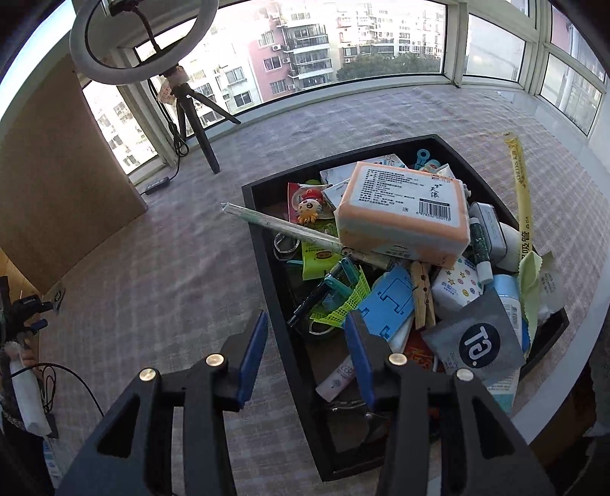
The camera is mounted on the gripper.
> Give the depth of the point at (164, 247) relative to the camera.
About 332 millimeters.
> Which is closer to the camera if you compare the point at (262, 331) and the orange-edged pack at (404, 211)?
The point at (262, 331).
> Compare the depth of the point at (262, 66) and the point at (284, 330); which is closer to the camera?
The point at (284, 330).
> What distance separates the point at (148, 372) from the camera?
About 63 millimeters.
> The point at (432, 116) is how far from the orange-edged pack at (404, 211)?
About 425 millimeters.
